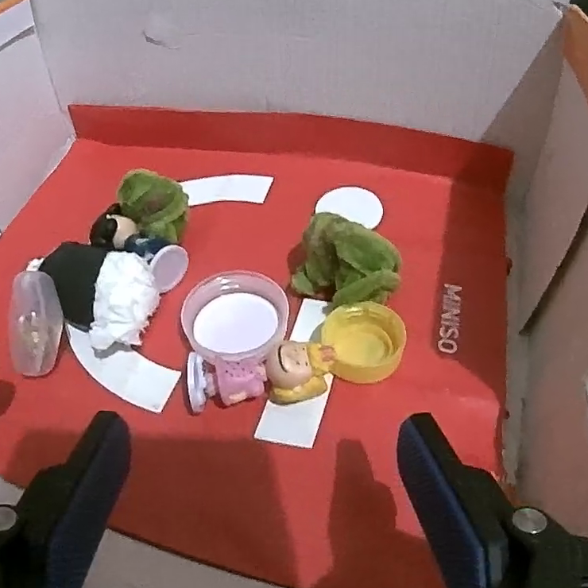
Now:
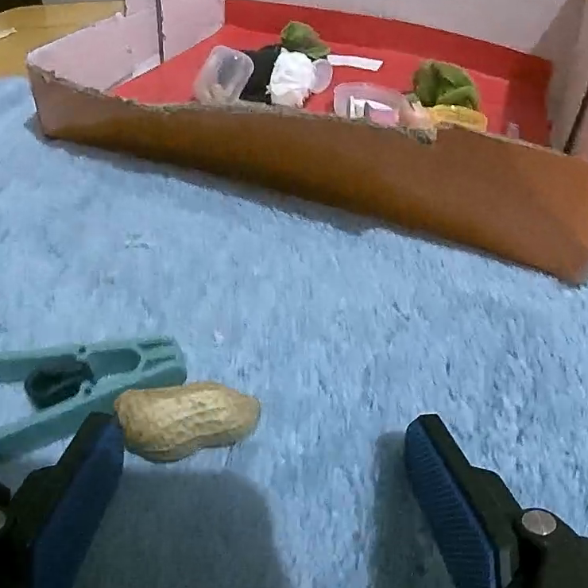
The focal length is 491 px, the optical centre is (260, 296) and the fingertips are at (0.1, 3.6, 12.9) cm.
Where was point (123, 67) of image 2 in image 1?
out of view
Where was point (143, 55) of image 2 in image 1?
out of view
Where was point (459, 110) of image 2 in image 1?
[367, 309]
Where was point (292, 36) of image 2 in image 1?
[131, 198]
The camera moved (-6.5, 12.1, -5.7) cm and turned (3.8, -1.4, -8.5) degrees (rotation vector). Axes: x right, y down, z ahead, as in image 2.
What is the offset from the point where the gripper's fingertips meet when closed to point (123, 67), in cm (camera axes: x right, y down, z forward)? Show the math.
Same point in image 1: out of view, so can't triangulate
Depth by eye ≈ 27.4 cm
Right of the camera ≈ -8.5 cm
Down from the camera ≈ -14.2 cm
Offset = (right, down, depth) − fingertips = (-8.5, -14.2, 27.4) − (0.1, 3.6, 12.9) = (-8.6, -17.8, 14.5) cm
Between the fingers? no
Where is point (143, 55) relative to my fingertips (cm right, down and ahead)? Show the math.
Same point in image 1: out of view, so can't triangulate
Depth by eye ≈ 28.9 cm
Right of the camera ≈ -7.7 cm
Down from the camera ≈ -15.9 cm
Offset = (right, down, depth) − fingertips = (-7.7, -15.9, 28.9) − (0.1, 3.6, 12.9) = (-7.8, -19.5, 16.0) cm
Between the fingers? no
